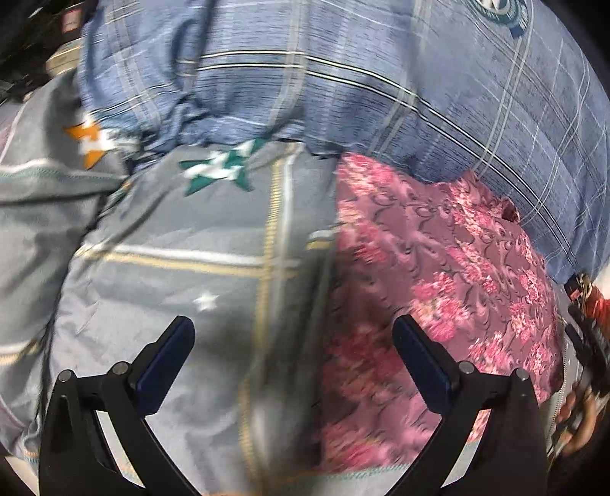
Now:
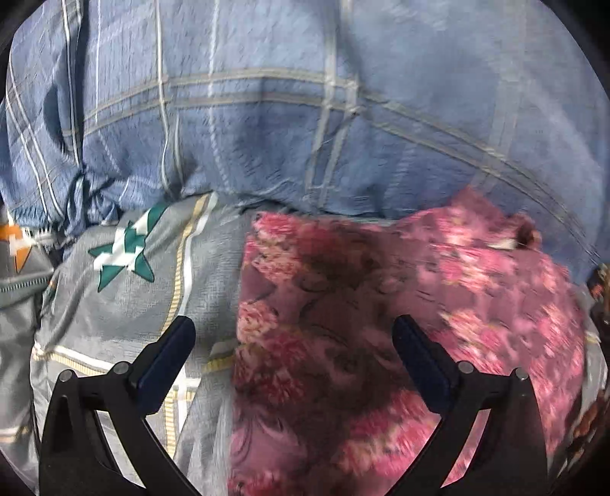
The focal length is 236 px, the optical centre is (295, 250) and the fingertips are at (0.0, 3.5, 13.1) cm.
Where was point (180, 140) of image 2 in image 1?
[301, 95]
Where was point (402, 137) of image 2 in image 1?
[435, 129]
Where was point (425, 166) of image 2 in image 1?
[444, 151]
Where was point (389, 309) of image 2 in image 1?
[425, 224]
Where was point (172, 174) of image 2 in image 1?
[281, 118]
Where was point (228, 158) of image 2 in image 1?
[333, 116]
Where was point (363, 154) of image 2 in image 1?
[410, 135]
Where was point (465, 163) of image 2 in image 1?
[471, 154]
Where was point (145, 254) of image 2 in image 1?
[244, 170]
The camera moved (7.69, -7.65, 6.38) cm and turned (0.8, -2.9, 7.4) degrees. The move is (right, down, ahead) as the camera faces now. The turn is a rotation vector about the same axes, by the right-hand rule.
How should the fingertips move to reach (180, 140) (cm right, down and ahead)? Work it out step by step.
Match in image 1: (301, 95)
Lens distortion: too large to triangulate
Depth by eye ≈ 14.9 cm
Right of the camera ≈ -8.7 cm
Down from the camera ≈ -8.3 cm
From the fingertips = (right, down, depth) − fingertips = (-8.7, -8.3, 14.9) − (0.0, 3.5, 13.1) = (-8.7, -11.8, 1.8) cm
Would the fingertips close on that exact spot? no
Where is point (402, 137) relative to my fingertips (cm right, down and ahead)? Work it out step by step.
Match in image 1: (435, 129)
Lens distortion: too large to triangulate
Depth by eye ≈ 14.1 cm
Right of the camera ≈ 7.6 cm
Down from the camera ≈ -8.1 cm
From the fingertips = (right, down, depth) − fingertips = (7.6, -8.1, 14.1) − (0.0, 3.5, 13.1) = (7.6, -11.6, 1.0) cm
Would the fingertips close on that exact spot? no
